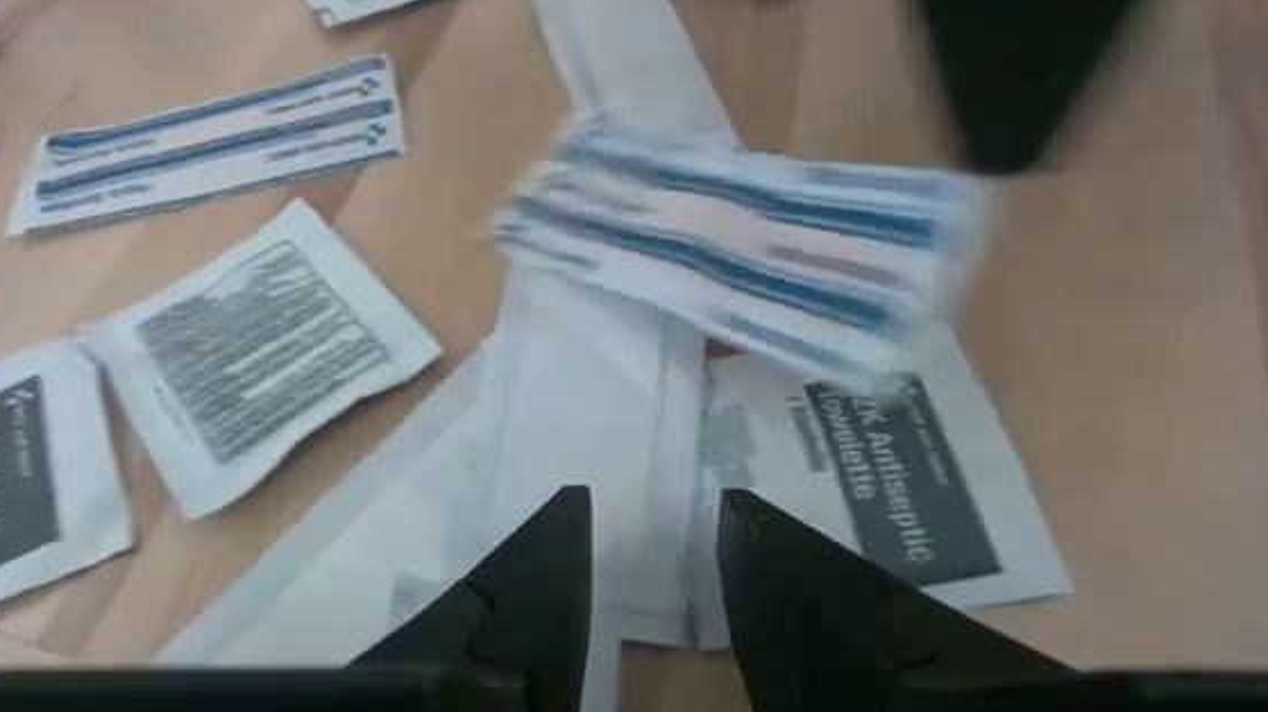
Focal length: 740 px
The real-world width of the white packet seen at (280, 334) is close to 5.3 cm.
Measured from the camera, the blue-striped packet seen at (296, 130) is 17.5 cm away.
Seen from the camera, the white packet seen at (280, 334) lies at a depth of 14.4 cm.
